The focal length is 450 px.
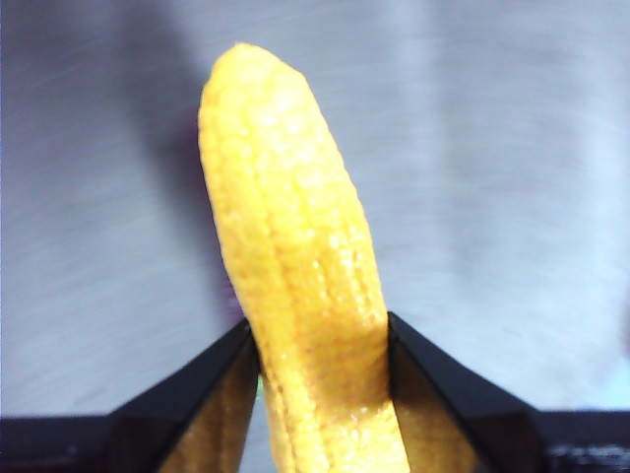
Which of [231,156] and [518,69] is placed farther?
[518,69]

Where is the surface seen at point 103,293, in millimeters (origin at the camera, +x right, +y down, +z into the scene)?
(-117, 30, 240)

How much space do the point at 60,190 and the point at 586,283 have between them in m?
0.48

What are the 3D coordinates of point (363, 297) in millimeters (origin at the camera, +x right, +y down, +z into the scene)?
(16, 23, 170)

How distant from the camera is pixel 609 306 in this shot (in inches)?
19.70

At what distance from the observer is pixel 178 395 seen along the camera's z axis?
0.426 feet

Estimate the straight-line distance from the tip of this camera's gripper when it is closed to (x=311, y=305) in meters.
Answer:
0.03

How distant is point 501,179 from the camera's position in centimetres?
38.8

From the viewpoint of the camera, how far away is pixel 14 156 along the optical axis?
0.22m

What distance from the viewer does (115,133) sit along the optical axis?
0.24 metres

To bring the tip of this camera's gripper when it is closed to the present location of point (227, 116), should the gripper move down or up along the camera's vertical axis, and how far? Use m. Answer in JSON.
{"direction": "up", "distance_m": 0.069}

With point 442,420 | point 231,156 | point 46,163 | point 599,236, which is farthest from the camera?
point 599,236

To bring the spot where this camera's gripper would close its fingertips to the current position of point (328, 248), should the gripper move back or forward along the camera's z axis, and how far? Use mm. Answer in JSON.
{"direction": "forward", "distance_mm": 31}

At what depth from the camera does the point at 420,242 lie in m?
0.36

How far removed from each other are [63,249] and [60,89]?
82mm

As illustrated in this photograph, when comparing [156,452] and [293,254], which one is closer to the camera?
[156,452]

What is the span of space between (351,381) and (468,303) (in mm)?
243

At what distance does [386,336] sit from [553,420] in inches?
3.45

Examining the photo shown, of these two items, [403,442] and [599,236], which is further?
[599,236]

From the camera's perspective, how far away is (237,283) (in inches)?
6.73

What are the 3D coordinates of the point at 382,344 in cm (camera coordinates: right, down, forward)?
(2.4, 4.2, 17.6)

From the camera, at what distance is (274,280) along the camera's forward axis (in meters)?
0.17

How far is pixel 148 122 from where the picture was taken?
252 mm

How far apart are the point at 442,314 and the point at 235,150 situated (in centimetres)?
26.8

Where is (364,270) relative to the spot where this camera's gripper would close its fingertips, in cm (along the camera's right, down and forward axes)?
(1.6, -1.4, 3.8)

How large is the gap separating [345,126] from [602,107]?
292 mm

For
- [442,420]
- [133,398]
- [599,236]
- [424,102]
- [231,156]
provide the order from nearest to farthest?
1. [133,398]
2. [442,420]
3. [231,156]
4. [424,102]
5. [599,236]
